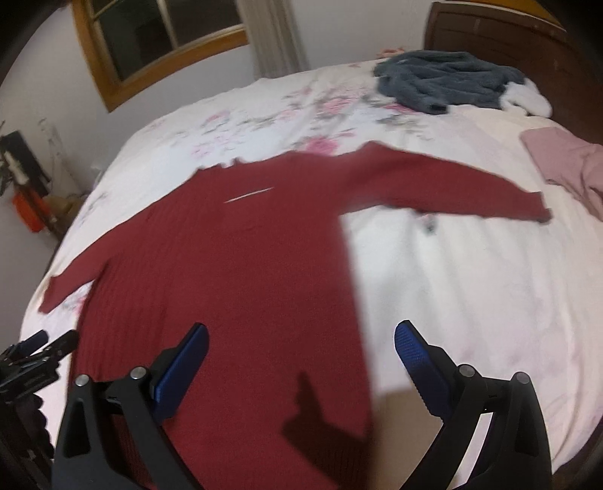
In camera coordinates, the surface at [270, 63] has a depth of 48.6 in.
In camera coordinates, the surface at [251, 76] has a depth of 52.9 in.
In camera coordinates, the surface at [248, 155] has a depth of 20.1 in.
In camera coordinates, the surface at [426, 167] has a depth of 12.9 in.
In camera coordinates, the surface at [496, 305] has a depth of 7.5 in.
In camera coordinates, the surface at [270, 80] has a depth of 39.1 in.
